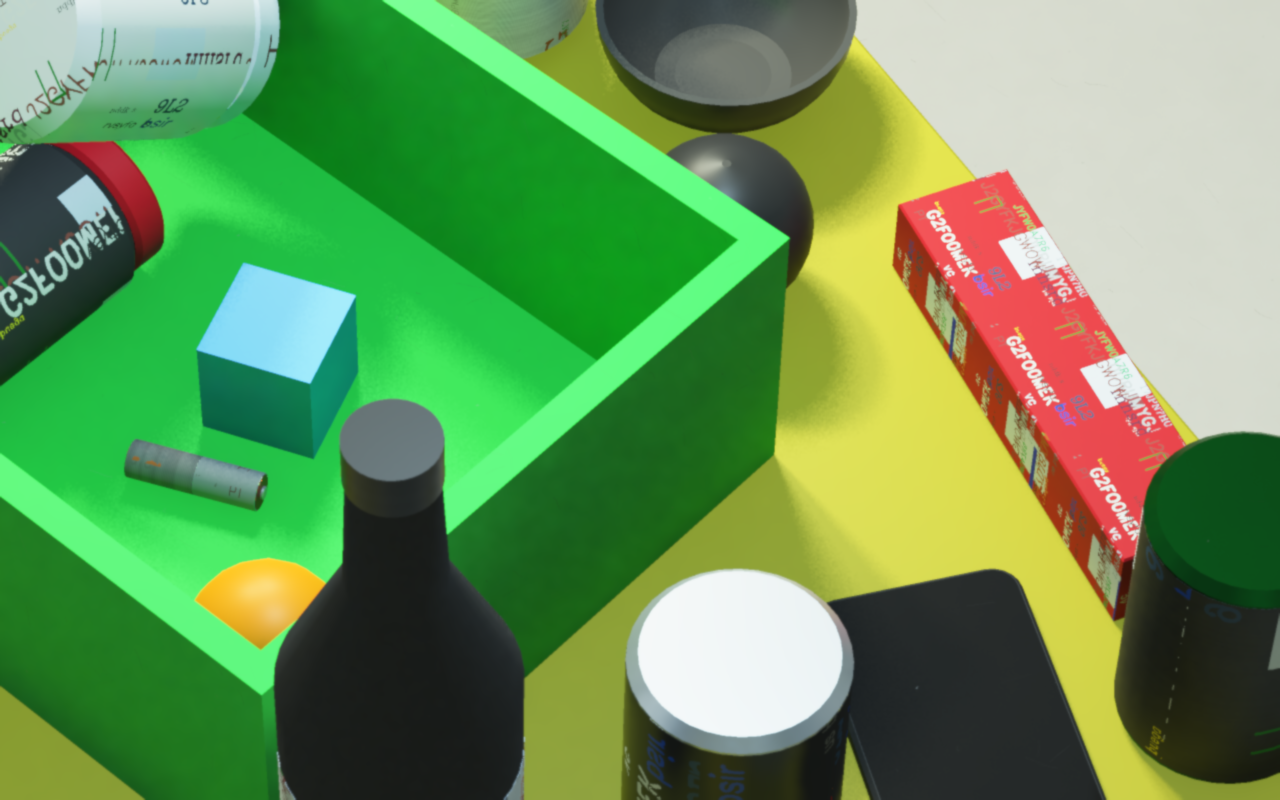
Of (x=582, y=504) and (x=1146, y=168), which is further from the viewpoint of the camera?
(x=1146, y=168)

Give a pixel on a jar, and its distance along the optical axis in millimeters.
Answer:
(67, 240), 1748 millimeters

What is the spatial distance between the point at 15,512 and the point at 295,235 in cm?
26.0

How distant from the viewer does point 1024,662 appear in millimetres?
1702

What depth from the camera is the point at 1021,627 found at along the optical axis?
1.712m

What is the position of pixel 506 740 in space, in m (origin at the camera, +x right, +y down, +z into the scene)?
(-0.040, 0.103, 1.468)

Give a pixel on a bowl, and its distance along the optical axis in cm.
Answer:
[726,56], 188.6 cm

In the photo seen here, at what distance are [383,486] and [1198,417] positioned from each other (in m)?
1.384

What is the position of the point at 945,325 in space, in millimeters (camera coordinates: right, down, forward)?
(112, -27, 1791)

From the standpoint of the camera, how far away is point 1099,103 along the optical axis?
9.365 ft

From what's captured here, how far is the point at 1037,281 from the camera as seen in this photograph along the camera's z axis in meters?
1.775

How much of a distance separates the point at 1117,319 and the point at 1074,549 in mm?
1025

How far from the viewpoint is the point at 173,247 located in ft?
5.973

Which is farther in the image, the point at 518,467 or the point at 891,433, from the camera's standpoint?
the point at 891,433

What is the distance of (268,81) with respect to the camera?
1835 millimetres

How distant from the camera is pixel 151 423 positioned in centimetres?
176.8

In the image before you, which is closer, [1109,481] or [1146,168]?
[1109,481]

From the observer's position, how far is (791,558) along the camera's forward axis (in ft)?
5.705

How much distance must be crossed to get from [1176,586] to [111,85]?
1.343 feet
